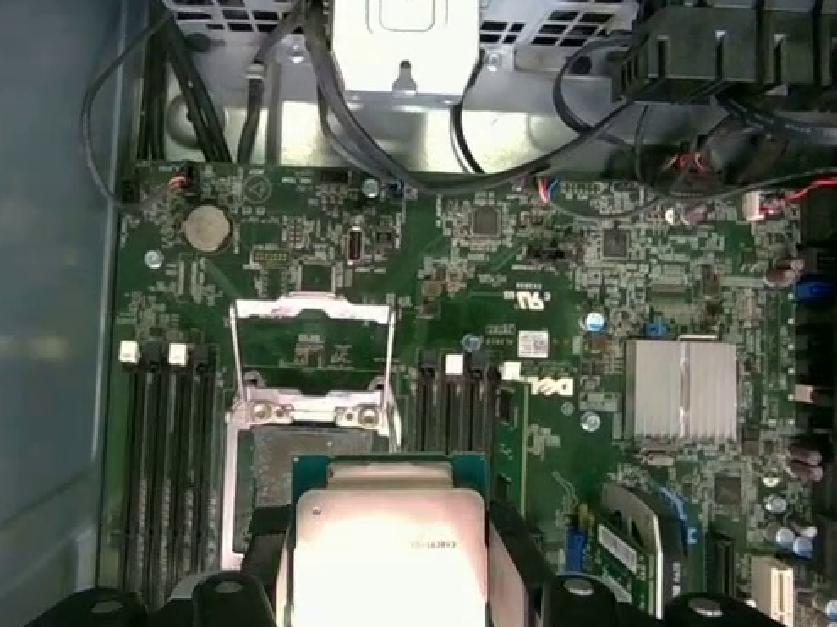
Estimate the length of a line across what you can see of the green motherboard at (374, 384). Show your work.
Real span ≈ 29.8 cm
Edge pixels: (111, 381), (790, 390)
Span in pixels = √((790 − 111)² + (390 − 381)²) = 679 px
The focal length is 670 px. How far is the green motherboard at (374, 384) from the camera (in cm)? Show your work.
Distance from the camera = focal length × real span / span in pixels = 670 × 29.8 / 679 = 29.4 cm
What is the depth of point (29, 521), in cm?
22.7
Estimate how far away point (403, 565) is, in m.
0.146
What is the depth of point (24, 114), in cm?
21.2
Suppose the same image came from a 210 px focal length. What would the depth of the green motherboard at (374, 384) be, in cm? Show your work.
Distance from the camera = focal length × real span / span in pixels = 210 × 29.8 / 679 = 9.2 cm
